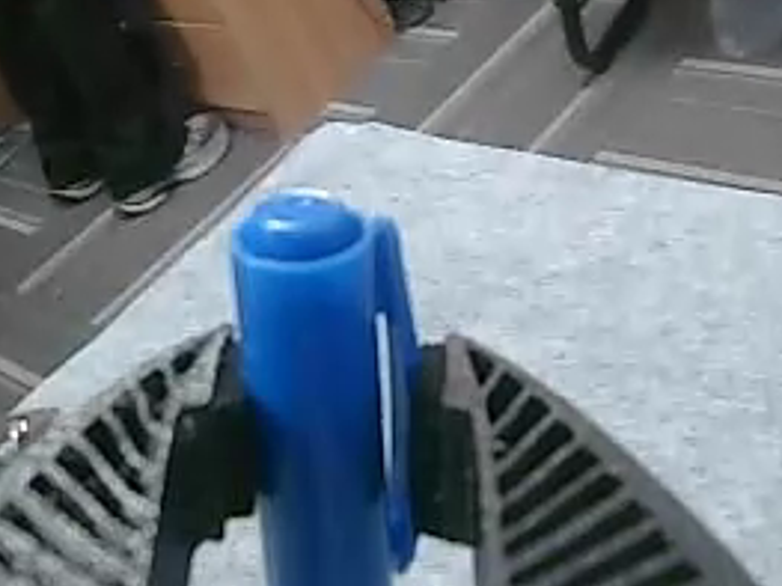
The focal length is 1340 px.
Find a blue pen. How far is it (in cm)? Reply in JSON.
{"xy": [325, 328], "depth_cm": 12.2}
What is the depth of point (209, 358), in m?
0.13
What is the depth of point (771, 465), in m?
0.48
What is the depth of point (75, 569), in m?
0.10
